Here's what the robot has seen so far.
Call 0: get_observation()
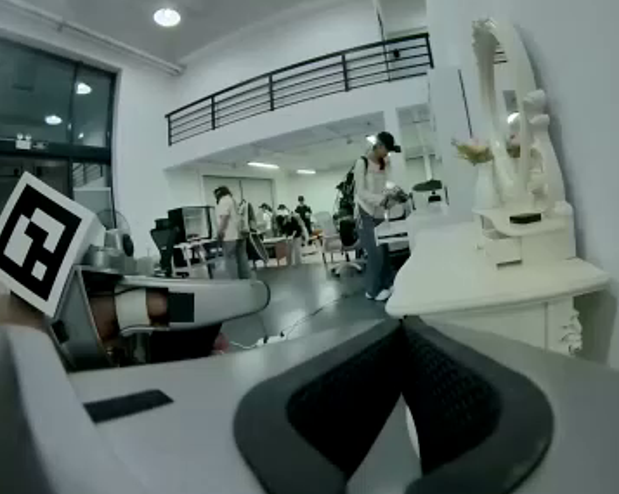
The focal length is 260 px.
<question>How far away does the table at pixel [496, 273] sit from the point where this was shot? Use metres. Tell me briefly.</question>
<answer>Maybe 0.50 meters.</answer>
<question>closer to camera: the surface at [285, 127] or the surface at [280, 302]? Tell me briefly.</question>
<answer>The surface at [280, 302], it seems.</answer>
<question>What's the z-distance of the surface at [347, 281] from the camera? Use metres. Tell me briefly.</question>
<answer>The depth is 3.44 meters.</answer>
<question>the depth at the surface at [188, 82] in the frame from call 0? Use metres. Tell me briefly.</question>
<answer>About 5.57 meters from the camera.</answer>
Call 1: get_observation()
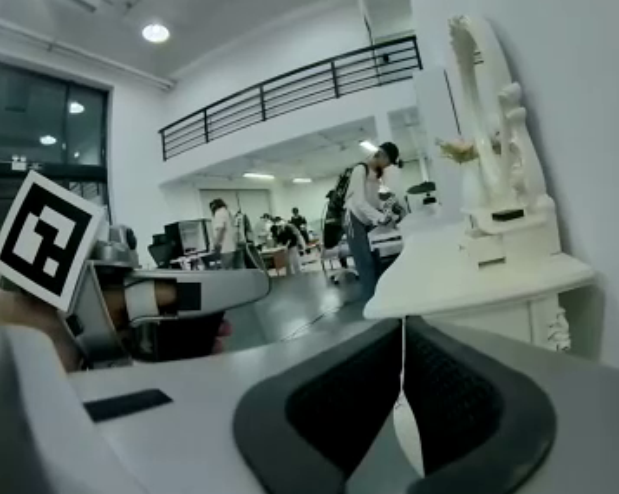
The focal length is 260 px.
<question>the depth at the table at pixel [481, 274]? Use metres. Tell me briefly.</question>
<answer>Roughly 0.49 meters.</answer>
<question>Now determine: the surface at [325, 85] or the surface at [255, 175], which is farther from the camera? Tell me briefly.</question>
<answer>The surface at [255, 175], it's more distant.</answer>
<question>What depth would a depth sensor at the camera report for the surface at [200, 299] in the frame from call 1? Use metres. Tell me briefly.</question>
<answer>That's 0.18 meters.</answer>
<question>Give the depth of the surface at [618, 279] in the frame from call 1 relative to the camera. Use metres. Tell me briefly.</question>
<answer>The surface at [618, 279] in the frame from call 1 sits about 0.25 meters away.</answer>
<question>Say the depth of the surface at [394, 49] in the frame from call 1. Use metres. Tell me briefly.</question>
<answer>Its depth is about 3.54 meters.</answer>
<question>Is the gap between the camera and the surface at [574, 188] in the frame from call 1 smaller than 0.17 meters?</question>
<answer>no</answer>
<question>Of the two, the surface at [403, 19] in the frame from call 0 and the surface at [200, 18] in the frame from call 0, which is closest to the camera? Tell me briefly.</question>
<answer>That's the surface at [403, 19] in the frame from call 0.</answer>
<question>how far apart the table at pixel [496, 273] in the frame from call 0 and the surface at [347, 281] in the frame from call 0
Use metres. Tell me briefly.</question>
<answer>I get 2.96 meters.</answer>
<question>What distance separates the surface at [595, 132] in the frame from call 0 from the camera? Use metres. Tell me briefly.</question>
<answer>It's about 0.27 meters away.</answer>
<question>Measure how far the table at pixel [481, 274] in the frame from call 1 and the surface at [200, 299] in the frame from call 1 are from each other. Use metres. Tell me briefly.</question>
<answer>That's roughly 0.53 meters.</answer>
